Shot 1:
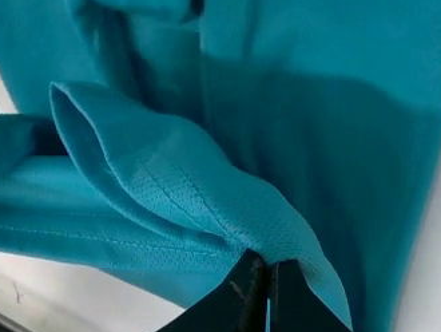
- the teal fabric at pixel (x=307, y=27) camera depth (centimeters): 17.3
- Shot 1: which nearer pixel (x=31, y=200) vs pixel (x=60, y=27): pixel (x=31, y=200)
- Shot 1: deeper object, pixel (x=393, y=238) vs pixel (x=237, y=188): pixel (x=393, y=238)
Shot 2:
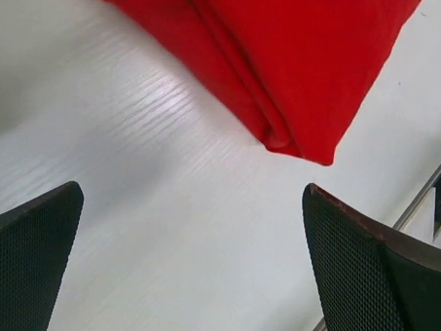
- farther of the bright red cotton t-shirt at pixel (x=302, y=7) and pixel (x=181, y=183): pixel (x=181, y=183)
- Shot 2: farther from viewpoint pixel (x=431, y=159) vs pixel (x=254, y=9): pixel (x=431, y=159)
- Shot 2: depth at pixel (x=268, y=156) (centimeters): 29.2
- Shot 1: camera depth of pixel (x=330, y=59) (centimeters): 17.5
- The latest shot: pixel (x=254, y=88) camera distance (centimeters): 20.7
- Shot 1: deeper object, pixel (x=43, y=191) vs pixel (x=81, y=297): pixel (x=81, y=297)
